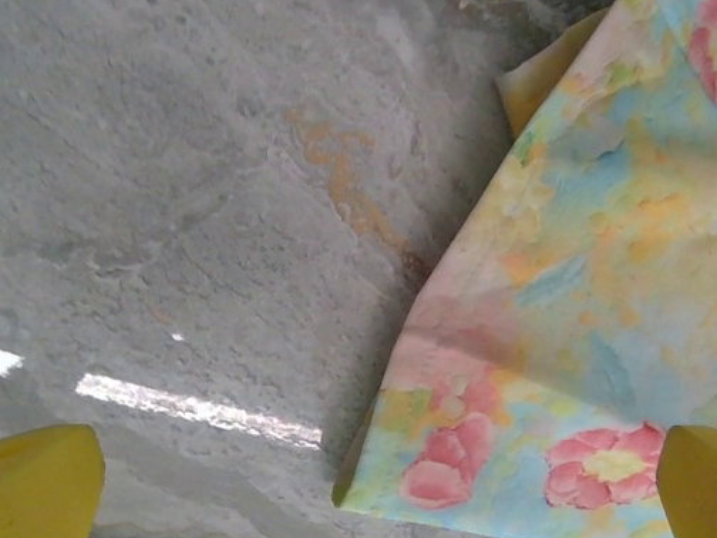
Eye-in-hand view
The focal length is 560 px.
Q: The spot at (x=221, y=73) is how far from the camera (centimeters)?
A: 15.0cm or so.
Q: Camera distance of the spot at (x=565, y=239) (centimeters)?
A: That's 17.8cm.
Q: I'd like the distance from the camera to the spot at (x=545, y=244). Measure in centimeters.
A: It's 17.8cm away.
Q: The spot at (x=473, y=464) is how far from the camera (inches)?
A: It's roughly 7.5in from the lens.
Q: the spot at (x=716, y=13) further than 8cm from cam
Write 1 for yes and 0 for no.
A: 1
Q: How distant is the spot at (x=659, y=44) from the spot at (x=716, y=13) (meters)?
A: It's about 0.027m.
